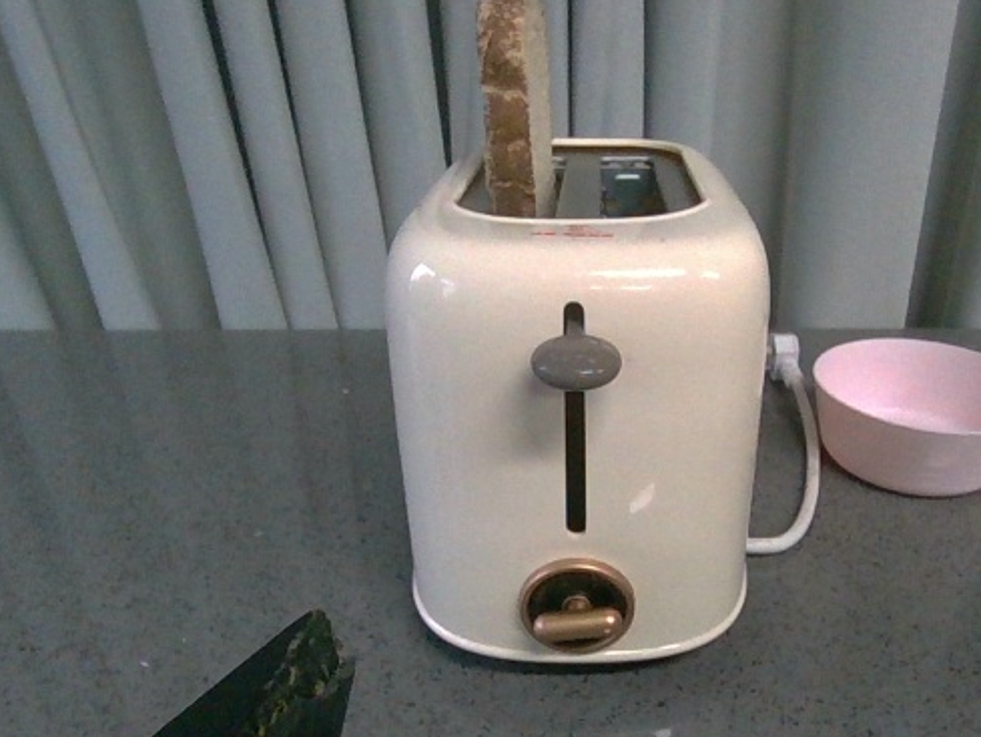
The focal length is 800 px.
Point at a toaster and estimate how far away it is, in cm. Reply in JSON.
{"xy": [576, 350], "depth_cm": 21.1}
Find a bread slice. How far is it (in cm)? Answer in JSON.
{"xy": [510, 11], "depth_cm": 27.7}
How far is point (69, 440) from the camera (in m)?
0.462
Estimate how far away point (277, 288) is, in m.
0.603
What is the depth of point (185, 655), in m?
0.311
